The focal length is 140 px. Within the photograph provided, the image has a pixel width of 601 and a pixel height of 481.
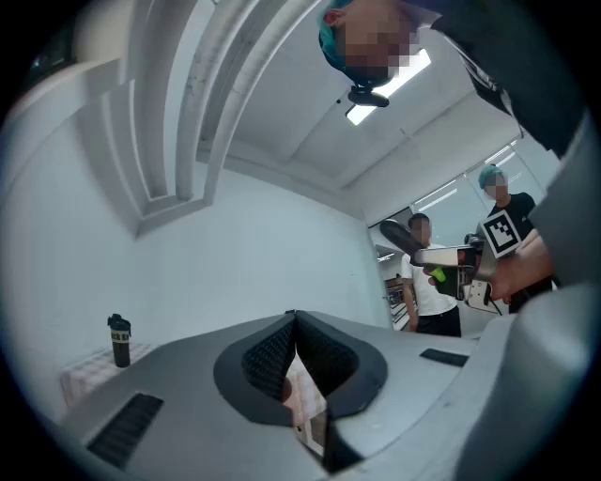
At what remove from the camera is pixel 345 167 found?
2.701m

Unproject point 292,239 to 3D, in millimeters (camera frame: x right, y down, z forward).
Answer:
(-101, -8, 1563)

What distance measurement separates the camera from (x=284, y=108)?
1.496 metres

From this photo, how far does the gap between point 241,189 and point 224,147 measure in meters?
0.665

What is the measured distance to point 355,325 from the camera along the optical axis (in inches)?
3.16

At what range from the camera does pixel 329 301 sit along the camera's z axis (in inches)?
61.11

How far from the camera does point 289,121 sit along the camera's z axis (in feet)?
5.498

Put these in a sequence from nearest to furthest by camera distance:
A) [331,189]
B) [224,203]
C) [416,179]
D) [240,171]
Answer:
[224,203] → [240,171] → [416,179] → [331,189]

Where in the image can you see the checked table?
(82,375)

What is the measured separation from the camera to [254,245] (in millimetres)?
1245

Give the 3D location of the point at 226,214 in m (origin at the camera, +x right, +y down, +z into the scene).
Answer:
(-0.669, -0.226, 1.172)

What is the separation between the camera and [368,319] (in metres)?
1.899

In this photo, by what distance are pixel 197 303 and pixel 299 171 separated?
8.027 feet

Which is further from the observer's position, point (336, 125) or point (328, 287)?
point (336, 125)

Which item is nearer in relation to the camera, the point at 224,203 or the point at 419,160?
the point at 224,203

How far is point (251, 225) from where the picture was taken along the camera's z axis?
129.4 cm

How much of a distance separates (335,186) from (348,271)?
2023mm

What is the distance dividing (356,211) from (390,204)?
760 millimetres
